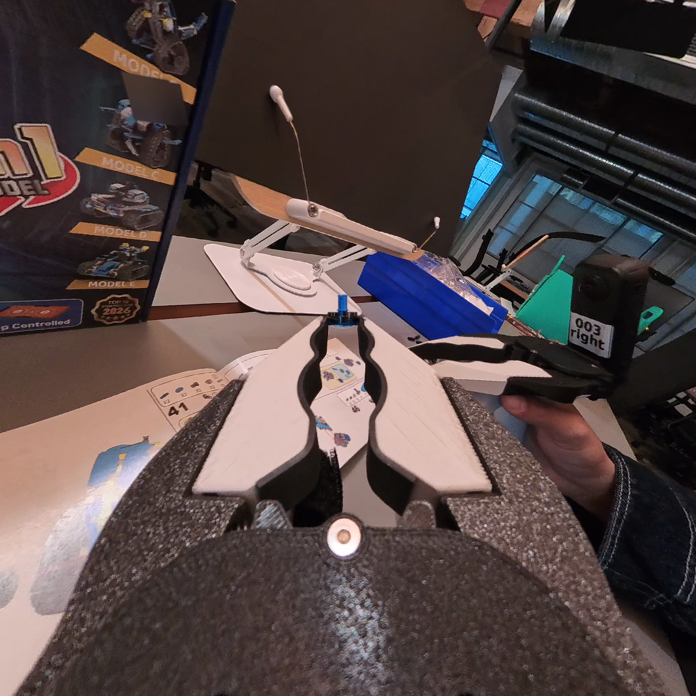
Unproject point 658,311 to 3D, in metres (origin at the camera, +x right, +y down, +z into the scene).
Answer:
(1.226, -0.142, 1.151)

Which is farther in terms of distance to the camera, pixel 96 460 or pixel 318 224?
pixel 318 224

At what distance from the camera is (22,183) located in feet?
0.465

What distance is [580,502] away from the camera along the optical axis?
27.5cm

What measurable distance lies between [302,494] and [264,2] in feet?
1.061

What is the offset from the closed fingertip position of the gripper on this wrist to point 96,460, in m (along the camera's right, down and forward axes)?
(-0.134, 0.075, 0.003)

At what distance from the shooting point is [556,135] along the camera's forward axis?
16.133 ft

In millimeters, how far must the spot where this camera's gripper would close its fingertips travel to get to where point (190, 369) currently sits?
158

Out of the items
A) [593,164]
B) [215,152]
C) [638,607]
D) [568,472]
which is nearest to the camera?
[215,152]

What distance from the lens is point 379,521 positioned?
0.701 feet

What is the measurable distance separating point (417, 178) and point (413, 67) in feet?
0.366

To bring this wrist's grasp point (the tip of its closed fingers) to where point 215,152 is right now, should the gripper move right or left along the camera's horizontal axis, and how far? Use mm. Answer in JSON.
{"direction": "left", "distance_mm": 101}

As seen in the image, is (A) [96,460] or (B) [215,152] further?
(B) [215,152]

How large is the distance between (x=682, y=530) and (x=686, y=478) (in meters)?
3.881

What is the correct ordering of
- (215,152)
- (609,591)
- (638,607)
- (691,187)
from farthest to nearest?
(691,187) → (638,607) → (215,152) → (609,591)

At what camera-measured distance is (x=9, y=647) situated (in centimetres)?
10.3

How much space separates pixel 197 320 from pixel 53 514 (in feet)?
0.617

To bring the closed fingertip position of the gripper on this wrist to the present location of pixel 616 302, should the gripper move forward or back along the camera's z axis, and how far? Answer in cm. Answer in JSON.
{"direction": "forward", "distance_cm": 6.2}

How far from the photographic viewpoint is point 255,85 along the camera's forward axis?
0.226m

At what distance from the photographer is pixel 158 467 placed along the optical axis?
67 millimetres

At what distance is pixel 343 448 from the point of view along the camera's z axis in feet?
0.766

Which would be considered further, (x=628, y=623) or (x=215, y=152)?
(x=628, y=623)

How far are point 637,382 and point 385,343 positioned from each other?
1.242 metres

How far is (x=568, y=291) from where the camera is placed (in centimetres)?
124.0

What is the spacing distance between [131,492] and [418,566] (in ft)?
0.195

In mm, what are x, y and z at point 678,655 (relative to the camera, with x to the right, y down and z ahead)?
(280, 260, 247)

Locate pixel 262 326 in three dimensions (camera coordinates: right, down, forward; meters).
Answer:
(-0.098, -0.025, 0.336)
